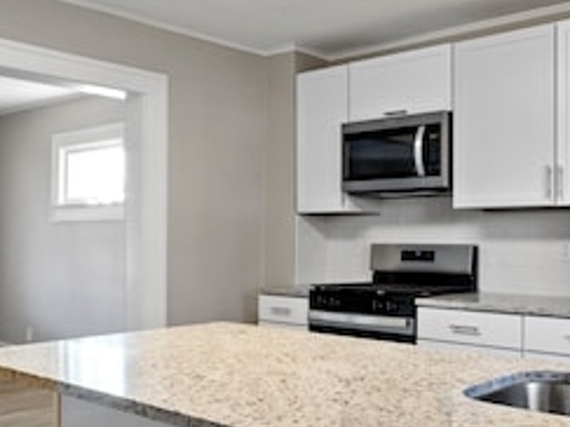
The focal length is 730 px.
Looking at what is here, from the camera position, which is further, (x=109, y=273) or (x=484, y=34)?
(x=109, y=273)

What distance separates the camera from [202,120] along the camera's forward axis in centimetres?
440

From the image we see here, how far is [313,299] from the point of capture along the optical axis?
13.1 feet

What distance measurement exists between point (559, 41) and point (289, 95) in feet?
5.87

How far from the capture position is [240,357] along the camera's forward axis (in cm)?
189

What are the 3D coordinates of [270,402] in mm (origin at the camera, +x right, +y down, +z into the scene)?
(-18, 350, 1383)

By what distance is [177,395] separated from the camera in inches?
58.1

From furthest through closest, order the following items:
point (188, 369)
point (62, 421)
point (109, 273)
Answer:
point (109, 273)
point (62, 421)
point (188, 369)

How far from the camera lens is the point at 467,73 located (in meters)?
3.63

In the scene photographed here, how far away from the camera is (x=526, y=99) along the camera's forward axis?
3374 millimetres

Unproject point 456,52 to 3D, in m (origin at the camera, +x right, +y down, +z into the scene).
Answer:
(0.89, -0.83, 3.69)

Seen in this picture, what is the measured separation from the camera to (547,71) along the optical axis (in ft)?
10.8

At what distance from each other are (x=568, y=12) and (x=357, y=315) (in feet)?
6.08

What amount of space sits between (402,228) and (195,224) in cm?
118

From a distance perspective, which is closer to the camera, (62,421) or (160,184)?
(62,421)

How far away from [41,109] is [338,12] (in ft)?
13.7

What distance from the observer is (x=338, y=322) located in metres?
3.83

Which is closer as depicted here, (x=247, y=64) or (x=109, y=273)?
(x=247, y=64)

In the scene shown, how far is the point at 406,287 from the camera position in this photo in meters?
3.95

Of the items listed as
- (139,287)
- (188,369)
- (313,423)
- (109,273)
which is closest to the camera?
(313,423)

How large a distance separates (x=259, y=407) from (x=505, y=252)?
2.73 meters

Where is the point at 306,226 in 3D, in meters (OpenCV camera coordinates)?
(0.15, 0.08, 4.56)

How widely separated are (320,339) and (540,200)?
5.39 feet
